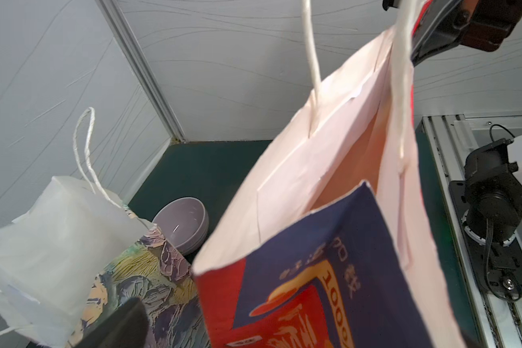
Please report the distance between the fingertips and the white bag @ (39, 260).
Approximately 38.2cm
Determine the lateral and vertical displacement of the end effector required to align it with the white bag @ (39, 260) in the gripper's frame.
29.3cm left / 16.5cm down
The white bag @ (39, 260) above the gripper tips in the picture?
Yes
